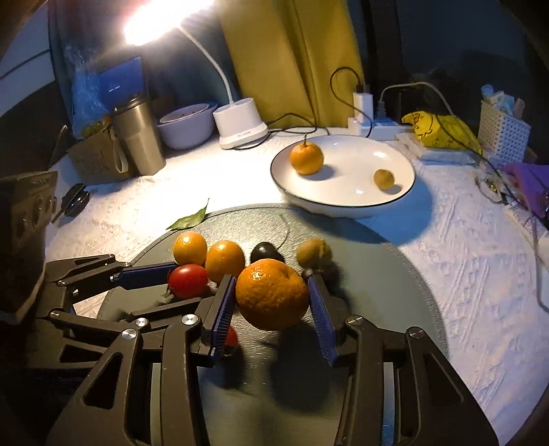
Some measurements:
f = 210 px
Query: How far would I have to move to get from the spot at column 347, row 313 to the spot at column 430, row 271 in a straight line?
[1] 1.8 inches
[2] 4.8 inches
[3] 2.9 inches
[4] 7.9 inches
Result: [2] 4.8 inches
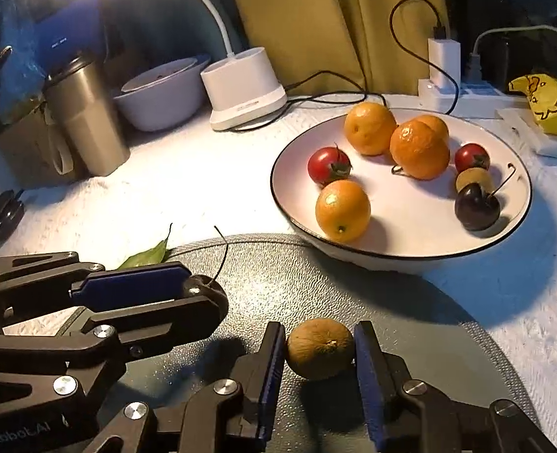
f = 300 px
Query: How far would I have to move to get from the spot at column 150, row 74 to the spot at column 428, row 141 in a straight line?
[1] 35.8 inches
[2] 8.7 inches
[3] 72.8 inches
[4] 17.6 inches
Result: [4] 17.6 inches
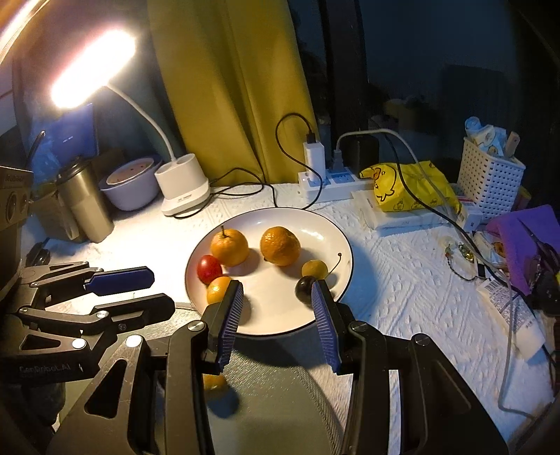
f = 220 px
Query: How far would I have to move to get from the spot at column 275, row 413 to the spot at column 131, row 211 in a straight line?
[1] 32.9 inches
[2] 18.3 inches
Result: [2] 18.3 inches
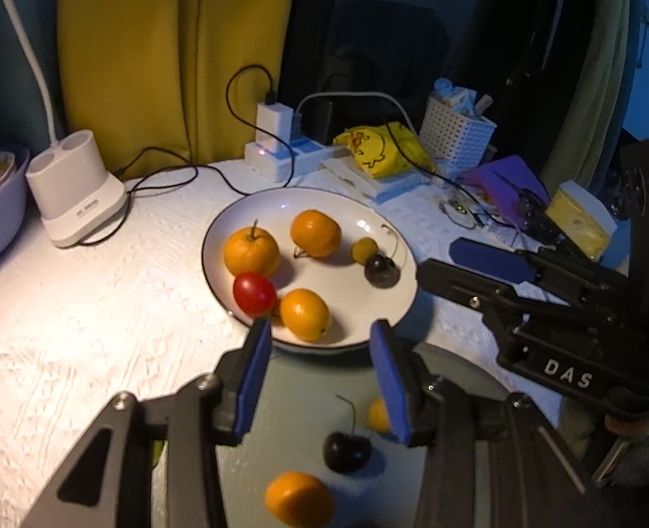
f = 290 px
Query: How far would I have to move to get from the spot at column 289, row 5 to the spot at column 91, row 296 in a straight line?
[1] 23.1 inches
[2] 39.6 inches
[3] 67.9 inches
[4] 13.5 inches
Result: [4] 13.5 inches
